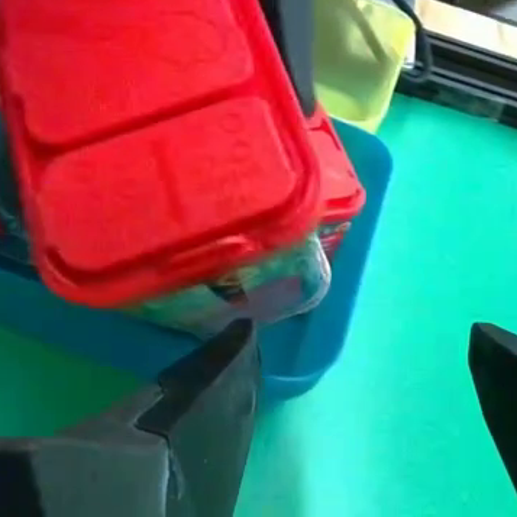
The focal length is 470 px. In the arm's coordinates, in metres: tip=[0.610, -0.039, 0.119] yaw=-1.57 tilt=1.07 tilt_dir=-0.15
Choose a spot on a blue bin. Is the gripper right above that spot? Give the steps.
Blue bin: pixel (22, 312)
Going straight down, the gripper lands at: (282, 465)
Error right in the image ≈ -0.104 m
Error up in the image ≈ 0.036 m
Image right, in the arm's axes = (cos(yaw), sin(yaw)) = (cos(-1.57), sin(-1.57)) = (0.001, -1.000)
Image up, in the arm's axes = (-sin(yaw), cos(yaw)) = (1.000, 0.001)
Move = error right * image right + error up * image up = -0.104 * (0.001, -1.000) + 0.036 * (1.000, 0.001) = (0.036, 0.104) m
Target = tip + move = (0.610, -0.039) + (0.036, 0.104) = (0.646, 0.065) m
Length of the move = sqrt(0.036^2 + 0.104^2) = 0.110 m
Lined up (within 0.02 m)? 0.110 >= 0.02, so no
